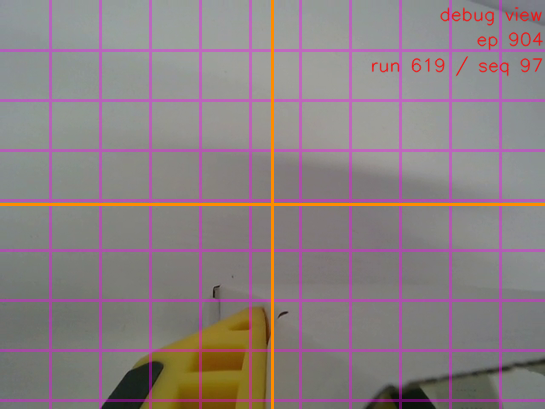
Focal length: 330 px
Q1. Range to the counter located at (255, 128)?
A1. Around 10.1 inches.

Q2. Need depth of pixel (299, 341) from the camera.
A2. Around 2.9 inches.

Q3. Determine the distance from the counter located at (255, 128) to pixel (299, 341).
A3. Around 8.0 inches.

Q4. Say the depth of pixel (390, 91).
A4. Around 12.7 inches.

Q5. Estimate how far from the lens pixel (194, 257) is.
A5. Around 8.0 inches.

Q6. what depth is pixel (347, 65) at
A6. Around 12.5 inches.

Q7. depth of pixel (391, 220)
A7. Around 10.4 inches.

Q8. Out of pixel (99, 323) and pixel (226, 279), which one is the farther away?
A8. Pixel (226, 279).

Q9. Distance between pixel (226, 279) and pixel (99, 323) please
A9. Around 2.8 inches.

